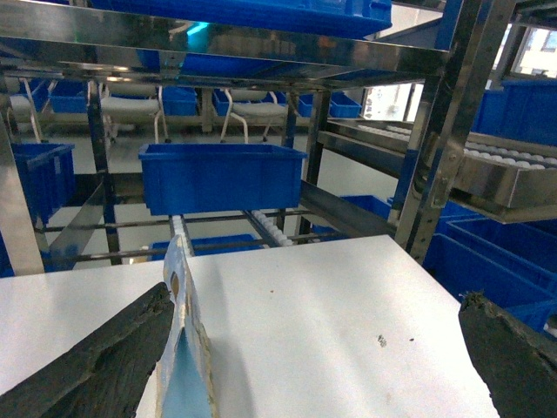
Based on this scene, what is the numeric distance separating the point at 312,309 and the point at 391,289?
0.15 metres

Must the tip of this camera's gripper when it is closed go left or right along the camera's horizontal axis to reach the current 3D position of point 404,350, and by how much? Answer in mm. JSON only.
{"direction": "right", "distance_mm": 145}

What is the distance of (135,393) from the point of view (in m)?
0.08

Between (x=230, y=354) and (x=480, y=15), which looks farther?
(x=480, y=15)

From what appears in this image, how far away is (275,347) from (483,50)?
0.60 m

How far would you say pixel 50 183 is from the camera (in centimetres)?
90.3

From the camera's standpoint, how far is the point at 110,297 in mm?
479

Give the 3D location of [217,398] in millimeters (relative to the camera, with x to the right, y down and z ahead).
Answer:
(-71, 190, 363)

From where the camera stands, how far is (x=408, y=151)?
658 mm

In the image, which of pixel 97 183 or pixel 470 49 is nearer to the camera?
pixel 470 49

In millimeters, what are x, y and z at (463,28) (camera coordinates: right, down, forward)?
(281, -297, 540)

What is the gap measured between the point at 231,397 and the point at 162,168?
0.71 m

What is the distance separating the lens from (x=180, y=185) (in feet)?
3.16

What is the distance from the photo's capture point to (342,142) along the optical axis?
1127 millimetres

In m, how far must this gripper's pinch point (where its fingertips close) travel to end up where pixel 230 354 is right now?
0.35

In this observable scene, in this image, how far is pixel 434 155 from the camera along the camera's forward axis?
2.216 feet

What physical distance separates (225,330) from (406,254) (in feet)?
1.23

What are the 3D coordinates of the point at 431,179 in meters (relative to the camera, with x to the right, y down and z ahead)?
(0.304, -0.078, 0.717)

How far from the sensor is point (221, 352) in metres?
0.42

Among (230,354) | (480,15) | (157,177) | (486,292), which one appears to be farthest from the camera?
(486,292)

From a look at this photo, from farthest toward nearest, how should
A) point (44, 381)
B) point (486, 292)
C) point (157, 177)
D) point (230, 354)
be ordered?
point (486, 292)
point (157, 177)
point (230, 354)
point (44, 381)

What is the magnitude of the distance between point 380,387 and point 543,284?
3.308ft

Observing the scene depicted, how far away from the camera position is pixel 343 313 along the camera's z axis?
0.50 metres

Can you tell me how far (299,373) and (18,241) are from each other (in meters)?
0.42

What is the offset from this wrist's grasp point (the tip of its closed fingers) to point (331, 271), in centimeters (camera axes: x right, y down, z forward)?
(7.0, 6.8, 48.3)

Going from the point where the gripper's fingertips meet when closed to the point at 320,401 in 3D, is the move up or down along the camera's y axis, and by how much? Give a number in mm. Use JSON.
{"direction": "down", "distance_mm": 176}

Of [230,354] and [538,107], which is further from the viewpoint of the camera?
[538,107]
